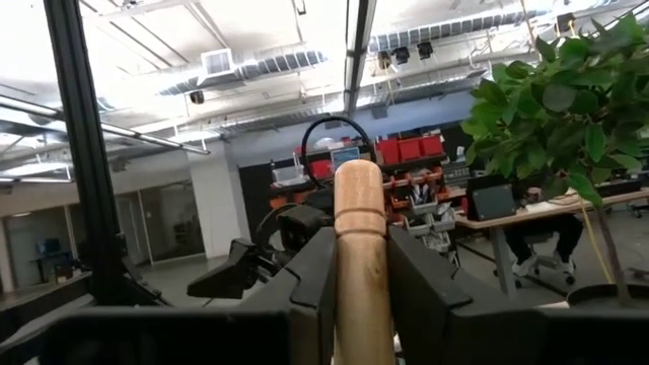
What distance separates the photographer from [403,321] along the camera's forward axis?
0.267 ft

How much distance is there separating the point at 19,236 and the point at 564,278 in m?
6.64

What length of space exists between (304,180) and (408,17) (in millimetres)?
2252

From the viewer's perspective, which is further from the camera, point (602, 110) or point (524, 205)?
point (524, 205)

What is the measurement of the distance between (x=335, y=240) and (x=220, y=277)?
0.29 m

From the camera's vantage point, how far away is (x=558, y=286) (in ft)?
8.42

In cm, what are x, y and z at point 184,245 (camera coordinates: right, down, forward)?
(-220.4, 96.1, 502.6)

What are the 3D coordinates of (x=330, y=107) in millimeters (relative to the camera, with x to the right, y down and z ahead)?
(59, -1142, 4902)

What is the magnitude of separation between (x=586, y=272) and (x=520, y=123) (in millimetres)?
3158

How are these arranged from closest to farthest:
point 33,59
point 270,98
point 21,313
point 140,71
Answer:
1. point 21,313
2. point 33,59
3. point 140,71
4. point 270,98

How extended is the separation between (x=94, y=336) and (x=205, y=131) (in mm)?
5211

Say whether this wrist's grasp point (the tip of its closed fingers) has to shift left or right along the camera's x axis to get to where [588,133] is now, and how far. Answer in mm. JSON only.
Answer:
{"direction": "right", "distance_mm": 254}

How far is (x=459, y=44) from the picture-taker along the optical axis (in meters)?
4.32

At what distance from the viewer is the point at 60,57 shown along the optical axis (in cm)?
46.8

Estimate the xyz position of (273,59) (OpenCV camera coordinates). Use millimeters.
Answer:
(-585, -1379, 3592)

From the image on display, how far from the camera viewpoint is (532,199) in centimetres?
212.7

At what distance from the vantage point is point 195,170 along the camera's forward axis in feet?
16.93

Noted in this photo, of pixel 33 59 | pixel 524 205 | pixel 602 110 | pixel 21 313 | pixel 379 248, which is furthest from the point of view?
pixel 33 59

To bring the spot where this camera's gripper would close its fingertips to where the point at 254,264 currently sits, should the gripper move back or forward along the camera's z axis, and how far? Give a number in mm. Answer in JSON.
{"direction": "forward", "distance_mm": 278}

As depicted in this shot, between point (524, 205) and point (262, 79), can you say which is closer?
point (524, 205)

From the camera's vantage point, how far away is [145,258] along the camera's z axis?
495.1 centimetres

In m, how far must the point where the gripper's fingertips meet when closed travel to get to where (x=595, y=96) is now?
0.34

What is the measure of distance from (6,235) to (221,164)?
3.10 m

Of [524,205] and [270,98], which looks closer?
[524,205]

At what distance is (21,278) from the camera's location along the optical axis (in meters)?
4.55

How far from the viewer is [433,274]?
0.07m

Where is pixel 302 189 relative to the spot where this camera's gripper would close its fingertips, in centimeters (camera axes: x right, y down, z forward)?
(-18.8, 2.1, 235.0)
